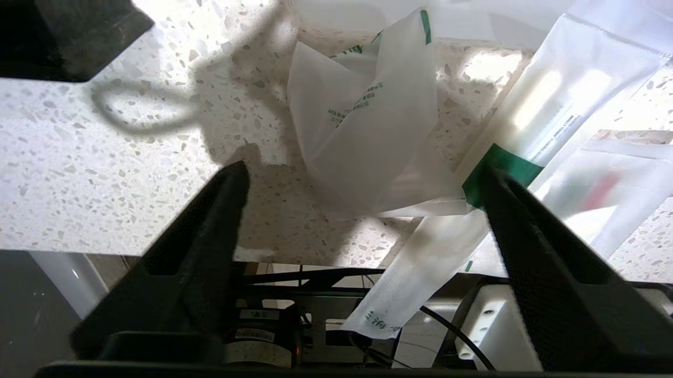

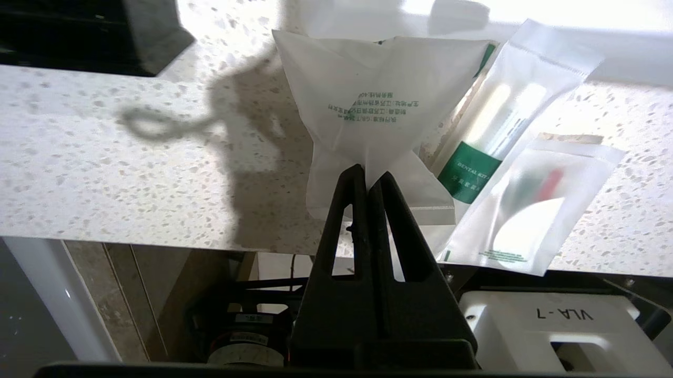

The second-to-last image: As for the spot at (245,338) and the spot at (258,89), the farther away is the spot at (245,338).
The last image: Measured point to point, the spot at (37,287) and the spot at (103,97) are 0.629 m apart.
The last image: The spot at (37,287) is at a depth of 0.591 m.
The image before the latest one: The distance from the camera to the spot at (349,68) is 0.126 m.
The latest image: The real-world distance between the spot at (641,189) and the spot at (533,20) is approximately 0.126 m.
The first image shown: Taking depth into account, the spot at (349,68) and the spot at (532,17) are 0.066 m apart.
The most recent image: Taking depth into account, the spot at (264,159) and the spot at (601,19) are 0.169 m apart.
